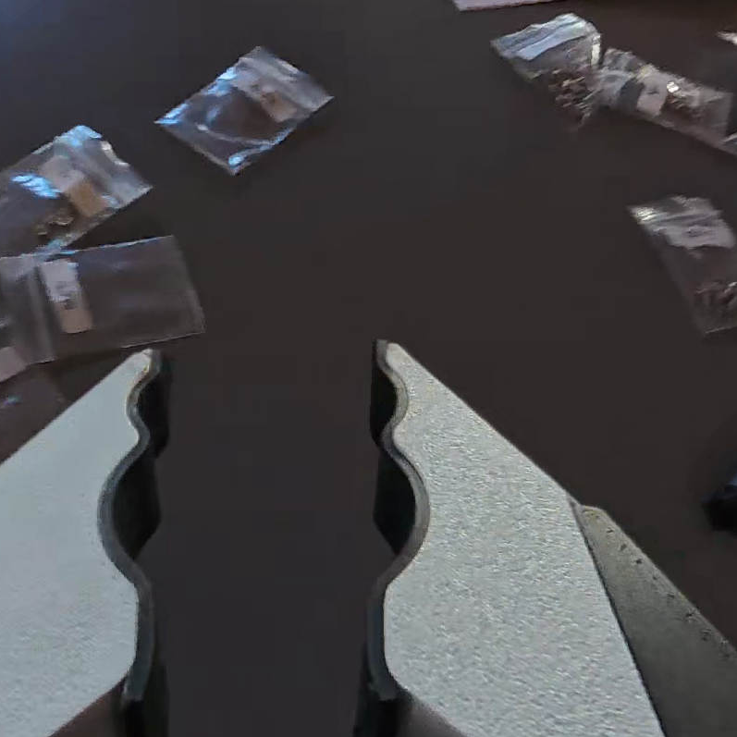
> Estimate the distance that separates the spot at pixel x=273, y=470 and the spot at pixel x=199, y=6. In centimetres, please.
21.7 centimetres
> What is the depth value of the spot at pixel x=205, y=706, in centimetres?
18.9 centimetres
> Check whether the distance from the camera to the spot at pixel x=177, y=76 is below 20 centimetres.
no
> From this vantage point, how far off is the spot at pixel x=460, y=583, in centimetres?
8.3 centimetres
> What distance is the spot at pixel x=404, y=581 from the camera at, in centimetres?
8.2 centimetres
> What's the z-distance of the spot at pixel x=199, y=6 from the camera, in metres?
0.328 metres
